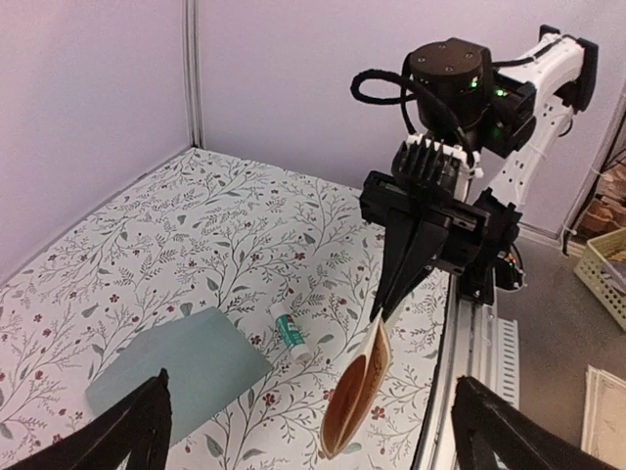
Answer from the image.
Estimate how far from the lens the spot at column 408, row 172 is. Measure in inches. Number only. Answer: 7
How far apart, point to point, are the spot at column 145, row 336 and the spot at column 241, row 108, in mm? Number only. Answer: 627
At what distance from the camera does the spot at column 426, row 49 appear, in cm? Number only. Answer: 23
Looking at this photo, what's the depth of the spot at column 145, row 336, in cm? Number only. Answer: 41
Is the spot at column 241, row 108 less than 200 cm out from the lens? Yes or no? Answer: yes
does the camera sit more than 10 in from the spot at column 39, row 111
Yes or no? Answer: yes
